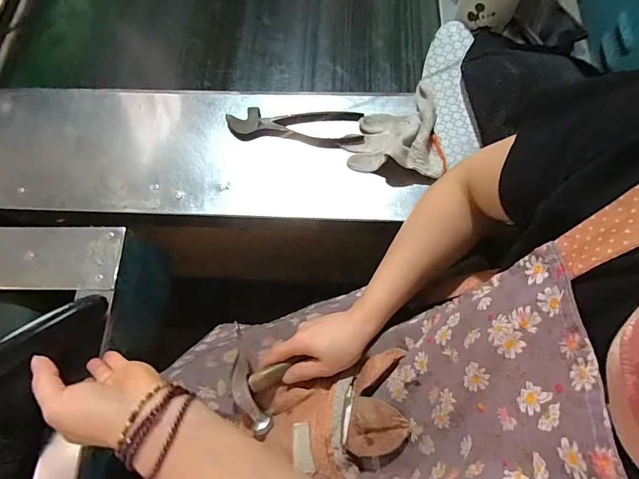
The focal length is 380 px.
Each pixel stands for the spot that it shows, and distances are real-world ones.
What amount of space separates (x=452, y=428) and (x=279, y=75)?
56.6cm

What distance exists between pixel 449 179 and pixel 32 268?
20.65 inches

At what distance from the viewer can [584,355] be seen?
0.223 meters

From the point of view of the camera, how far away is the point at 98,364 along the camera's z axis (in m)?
0.398

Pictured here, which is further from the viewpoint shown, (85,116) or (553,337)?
(85,116)

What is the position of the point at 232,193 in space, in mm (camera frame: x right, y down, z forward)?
(-123, -65, 535)

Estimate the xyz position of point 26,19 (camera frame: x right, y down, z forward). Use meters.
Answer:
(-0.568, -0.426, 0.736)

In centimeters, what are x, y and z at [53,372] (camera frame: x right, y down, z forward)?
(-22.2, 11.1, 31.7)

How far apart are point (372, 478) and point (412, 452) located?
7.8 centimetres

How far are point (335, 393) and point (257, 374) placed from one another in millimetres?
99

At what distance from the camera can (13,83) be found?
0.720 metres

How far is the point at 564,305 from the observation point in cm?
23.7

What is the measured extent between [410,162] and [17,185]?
567 mm

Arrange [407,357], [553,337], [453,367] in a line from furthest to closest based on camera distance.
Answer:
1. [407,357]
2. [453,367]
3. [553,337]

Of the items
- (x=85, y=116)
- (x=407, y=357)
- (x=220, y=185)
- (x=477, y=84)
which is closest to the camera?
(x=407, y=357)

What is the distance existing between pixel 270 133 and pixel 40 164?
35.2 cm

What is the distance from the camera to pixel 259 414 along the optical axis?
0.470 meters

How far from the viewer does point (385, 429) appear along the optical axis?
15.12 inches

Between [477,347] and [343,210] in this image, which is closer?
[477,347]

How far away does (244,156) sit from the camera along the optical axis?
556mm

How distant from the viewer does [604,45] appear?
62.8cm

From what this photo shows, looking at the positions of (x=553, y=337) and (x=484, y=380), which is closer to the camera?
(x=553, y=337)

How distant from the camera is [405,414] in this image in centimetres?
36.9
